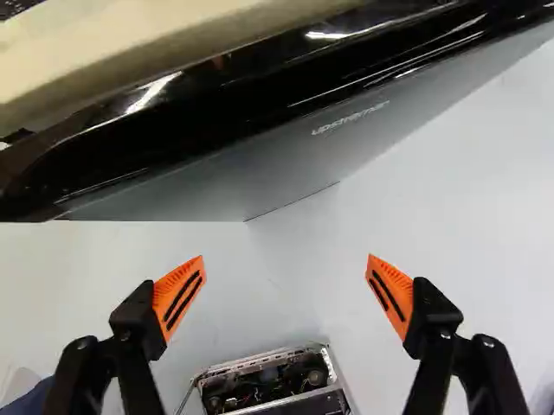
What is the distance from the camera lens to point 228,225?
2.934 ft

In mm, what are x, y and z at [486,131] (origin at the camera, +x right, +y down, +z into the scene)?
(950, -400, 953)

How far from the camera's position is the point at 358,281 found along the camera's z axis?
35.50 inches

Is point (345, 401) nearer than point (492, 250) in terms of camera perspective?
Yes

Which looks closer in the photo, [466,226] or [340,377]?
[340,377]

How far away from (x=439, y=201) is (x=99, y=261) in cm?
151.9

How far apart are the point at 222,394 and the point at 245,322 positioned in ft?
0.831

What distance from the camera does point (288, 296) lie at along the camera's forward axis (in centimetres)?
88.6

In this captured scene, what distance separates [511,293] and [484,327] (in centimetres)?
20.5

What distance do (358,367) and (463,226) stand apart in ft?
2.589

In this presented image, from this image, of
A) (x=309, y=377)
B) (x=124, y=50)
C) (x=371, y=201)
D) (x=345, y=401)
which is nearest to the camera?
(x=124, y=50)

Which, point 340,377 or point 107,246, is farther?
point 107,246

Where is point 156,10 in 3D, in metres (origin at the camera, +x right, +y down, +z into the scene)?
(-0.067, -0.107, 0.104)

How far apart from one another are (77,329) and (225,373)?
67.1 cm

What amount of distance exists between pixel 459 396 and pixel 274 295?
939mm

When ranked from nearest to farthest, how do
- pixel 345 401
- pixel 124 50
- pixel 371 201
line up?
pixel 124 50
pixel 345 401
pixel 371 201

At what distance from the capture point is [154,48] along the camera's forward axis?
109mm

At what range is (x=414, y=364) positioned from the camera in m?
0.890

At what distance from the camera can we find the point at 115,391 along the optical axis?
0.849 meters

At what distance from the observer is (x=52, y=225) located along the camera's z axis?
883 millimetres

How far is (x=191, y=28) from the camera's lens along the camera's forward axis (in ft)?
0.352

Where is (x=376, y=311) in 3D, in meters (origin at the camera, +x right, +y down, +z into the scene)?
(0.398, 0.417, 0.899)

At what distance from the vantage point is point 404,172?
0.932m
